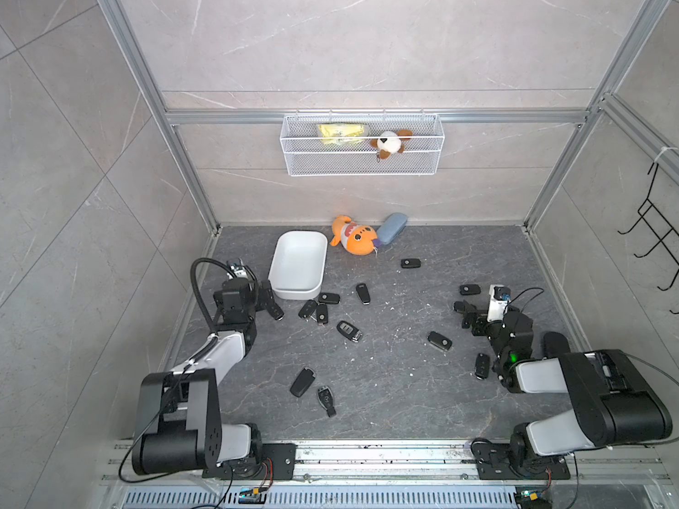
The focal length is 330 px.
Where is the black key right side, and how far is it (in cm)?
(469, 289), 104.5 cm
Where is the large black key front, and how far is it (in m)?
(303, 380), 0.867 m
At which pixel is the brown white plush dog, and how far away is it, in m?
(389, 142), 0.873 m
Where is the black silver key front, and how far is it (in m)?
(325, 396), 0.835 m
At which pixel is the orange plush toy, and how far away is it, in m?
(355, 238), 1.074 m
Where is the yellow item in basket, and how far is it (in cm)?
(329, 133), 85.9 cm
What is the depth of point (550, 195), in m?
1.135
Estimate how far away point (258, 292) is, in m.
0.829
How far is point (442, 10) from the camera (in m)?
0.754
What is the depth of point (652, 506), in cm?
70.4
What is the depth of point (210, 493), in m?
0.720
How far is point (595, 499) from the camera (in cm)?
70.7
